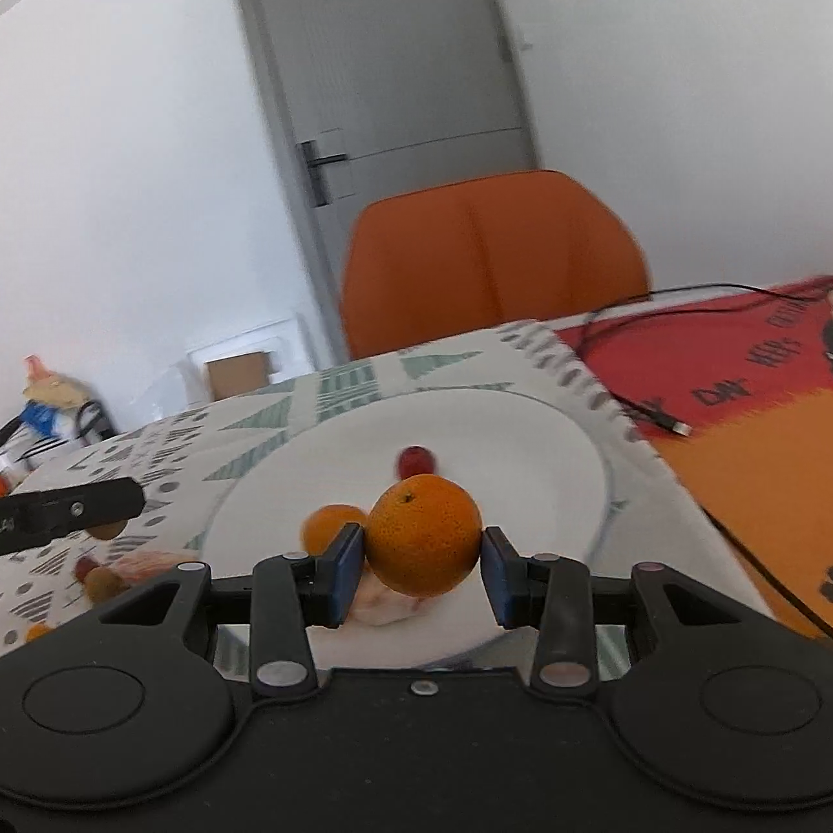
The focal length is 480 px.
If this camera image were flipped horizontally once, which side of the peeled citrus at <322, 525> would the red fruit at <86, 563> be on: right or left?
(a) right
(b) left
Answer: a
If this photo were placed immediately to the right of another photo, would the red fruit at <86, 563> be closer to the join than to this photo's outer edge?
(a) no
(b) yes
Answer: b
